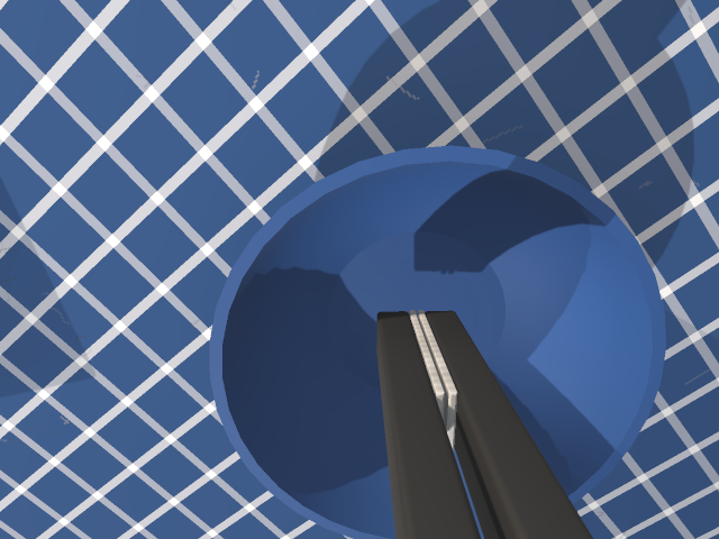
camera distance: the bowl at 433,250 less than the spot at pixel 115,481? (Y/N) Y
How far does the spot at pixel 354,250 lie from the point of view of this shot (centimeters)? Just the number. 12.3
Where along the depth axis is the spot at pixel 214,453, counting from the camera (centimeters)? Just the number. 15.2
Quick one: depth of the spot at pixel 698,377 (centimeters)? Just the number. 14.1
Where along the depth axis is the spot at pixel 718,453, counting from the camera (centimeters)? Just the number. 15.0
Give the depth of the spot at pixel 449,15 relative to the camera. Answer in centimeters. Just the number. 10.9
What distance is the spot at pixel 157,135 from the camera at (centimeters)? Just the number. 11.9
